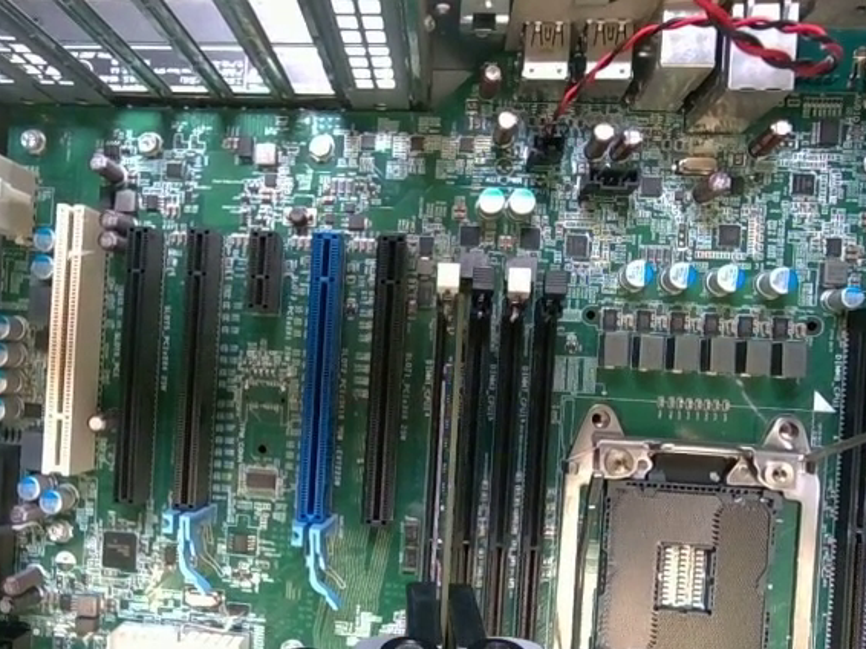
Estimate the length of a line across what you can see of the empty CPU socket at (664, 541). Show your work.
True size: about 7.8 cm
Edge pixels: (560, 535), (816, 552)
Size in the image = sqrt((816 - 560)^2 + (552 - 535)^2) = 257 px
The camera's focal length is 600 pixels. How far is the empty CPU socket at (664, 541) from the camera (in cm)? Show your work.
Depth = focal length * true size / size in the image = 600 * 7.8 / 257 = 18.2 cm
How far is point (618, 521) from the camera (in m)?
0.187
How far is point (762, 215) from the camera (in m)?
0.184
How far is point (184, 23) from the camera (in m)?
0.155
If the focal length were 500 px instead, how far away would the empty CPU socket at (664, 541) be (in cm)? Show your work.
Depth = focal length * true size / size in the image = 500 * 7.8 / 257 = 15.2 cm
